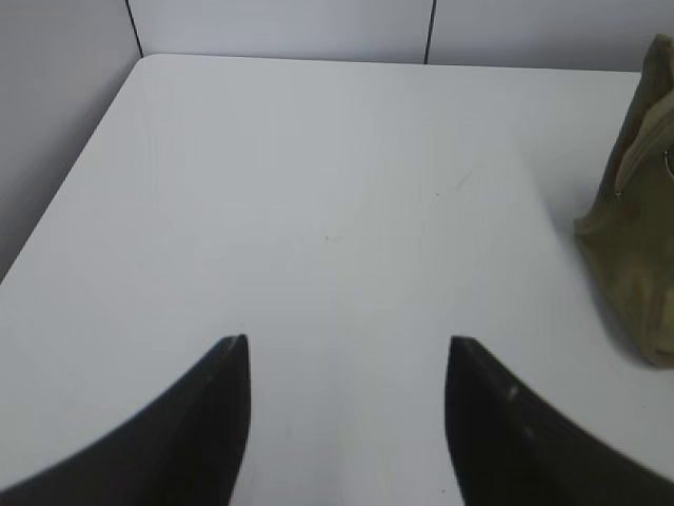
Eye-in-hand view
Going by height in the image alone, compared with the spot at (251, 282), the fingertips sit lower.
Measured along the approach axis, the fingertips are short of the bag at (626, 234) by 29.4 centimetres.
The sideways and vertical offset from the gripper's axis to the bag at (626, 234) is 22.7 centimetres right and 7.4 centimetres down.
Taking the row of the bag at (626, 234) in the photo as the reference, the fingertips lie below it.
